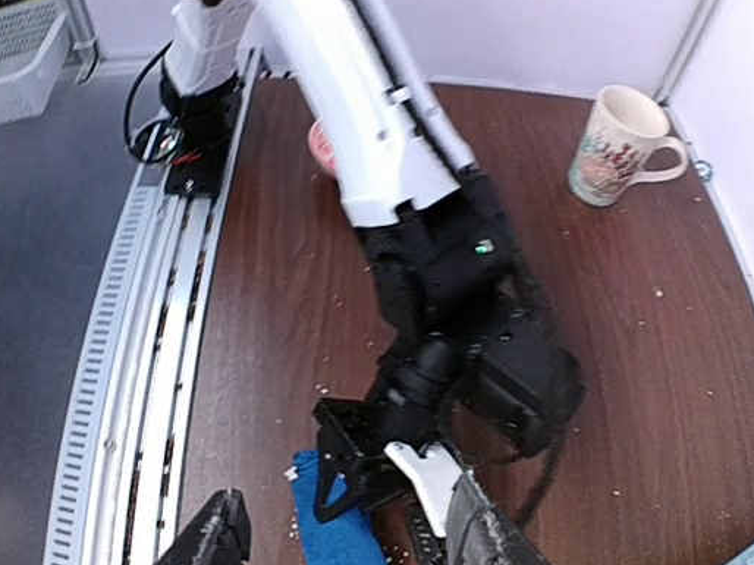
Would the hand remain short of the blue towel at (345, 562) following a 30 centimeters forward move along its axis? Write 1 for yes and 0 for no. 0
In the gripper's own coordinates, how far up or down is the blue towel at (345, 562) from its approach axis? down: 26.0 centimeters
